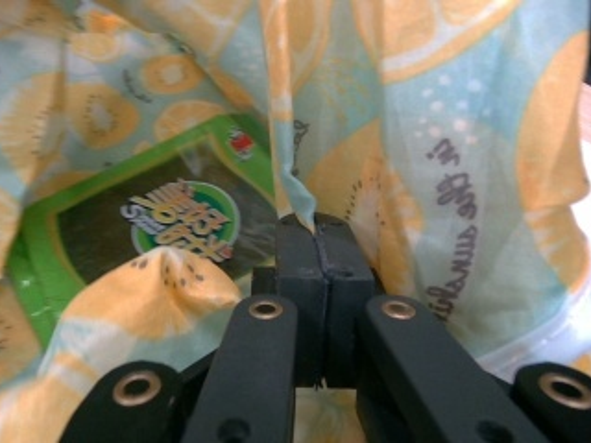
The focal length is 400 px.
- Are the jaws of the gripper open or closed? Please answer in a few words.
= Closed, with the jaws together
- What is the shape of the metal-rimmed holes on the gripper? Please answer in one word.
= Round
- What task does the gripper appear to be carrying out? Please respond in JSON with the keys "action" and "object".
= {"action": "gripping", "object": "fruit-patterned fabric"}
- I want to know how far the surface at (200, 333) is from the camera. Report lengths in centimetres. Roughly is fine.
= 11
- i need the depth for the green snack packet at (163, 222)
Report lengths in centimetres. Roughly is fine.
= 19
